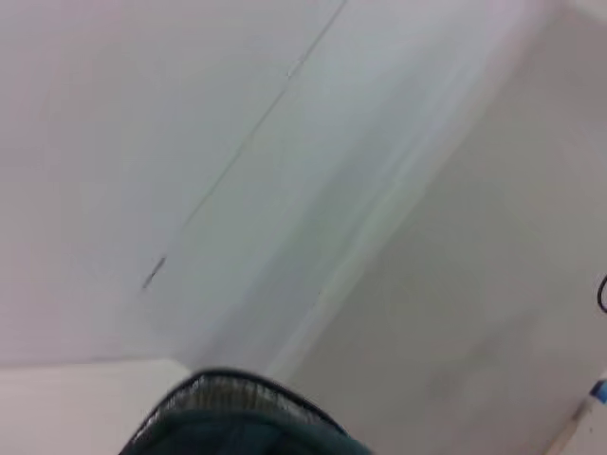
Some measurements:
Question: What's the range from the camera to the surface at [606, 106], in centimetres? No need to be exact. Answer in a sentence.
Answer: The camera is 148 centimetres from the surface at [606, 106].

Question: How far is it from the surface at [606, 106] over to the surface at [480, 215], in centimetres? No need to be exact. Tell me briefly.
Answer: Somewhere around 42 centimetres.

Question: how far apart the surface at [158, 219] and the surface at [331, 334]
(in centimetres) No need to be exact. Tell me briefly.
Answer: Close to 100 centimetres.

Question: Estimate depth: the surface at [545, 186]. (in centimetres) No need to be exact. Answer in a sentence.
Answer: The depth is 149 centimetres.

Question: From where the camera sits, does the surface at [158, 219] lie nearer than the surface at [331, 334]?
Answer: yes

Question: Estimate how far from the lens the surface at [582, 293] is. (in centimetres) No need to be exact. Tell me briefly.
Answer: 147 centimetres or so.

